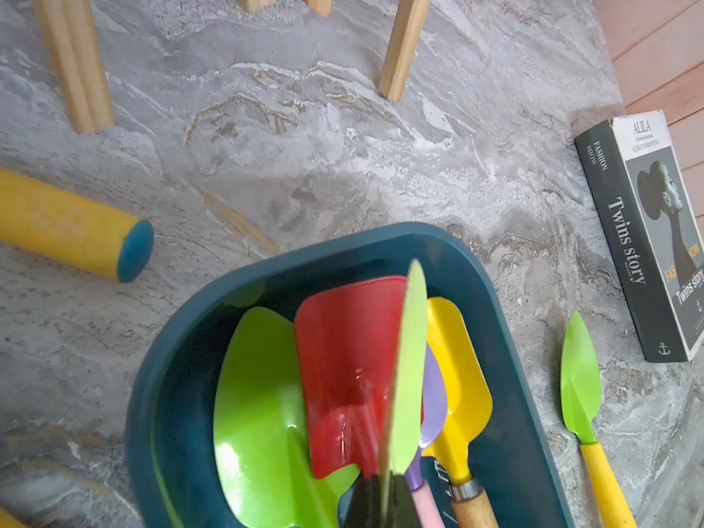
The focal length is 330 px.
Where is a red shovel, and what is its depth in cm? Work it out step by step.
Location: (347, 319)
Edges: (327, 475), (353, 283)
Size in pixels = sqrt((353 - 327)^2 + (475 - 283)^2) = 194 px
True size ≈ 9.1 cm
Distance from the camera = focal length * true size / size in pixels = 330 * 9.1 / 194 = 15.5 cm
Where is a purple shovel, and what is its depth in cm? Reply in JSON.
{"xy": [433, 385], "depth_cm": 19.8}
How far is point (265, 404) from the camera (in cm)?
15.3
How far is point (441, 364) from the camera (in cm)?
19.8
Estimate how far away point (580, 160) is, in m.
0.394
